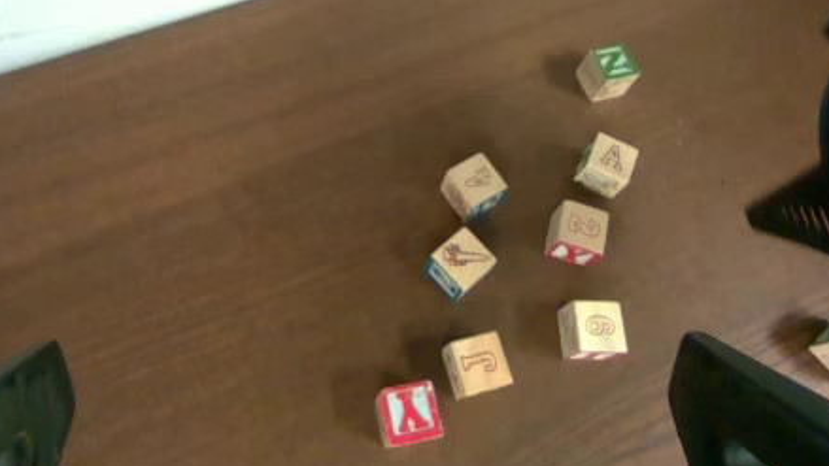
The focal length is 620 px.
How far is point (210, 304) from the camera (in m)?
0.389
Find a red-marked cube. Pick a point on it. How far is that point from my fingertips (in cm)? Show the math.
Where the fingertips would meet: at (369, 370), depth: about 9.5 cm
Red-marked cube: at (408, 416), depth: about 33.8 cm
Ahead = object depth - fingertip depth = 33.8 - 9.5 = 24.3 cm
Right of the fingertips: about 1.9 cm
Down from the fingertips: about 11.1 cm
Straight-line distance = sqrt(ahead^2 + right^2 + down^2) = sqrt(24.3^2 + 1.9^2 + 11.1^2) = 26.8 cm
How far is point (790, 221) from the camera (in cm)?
31.5
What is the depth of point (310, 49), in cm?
48.6
